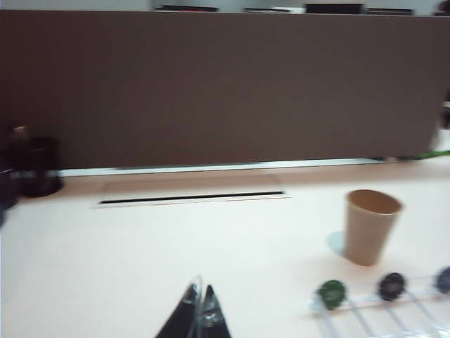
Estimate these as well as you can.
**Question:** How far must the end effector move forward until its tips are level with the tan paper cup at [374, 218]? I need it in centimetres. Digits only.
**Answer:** 27.4

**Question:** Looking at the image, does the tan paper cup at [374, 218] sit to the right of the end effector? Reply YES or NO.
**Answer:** YES.

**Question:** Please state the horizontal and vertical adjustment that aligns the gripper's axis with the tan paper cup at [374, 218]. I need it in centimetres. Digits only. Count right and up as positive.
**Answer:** (19.5, -18.0)

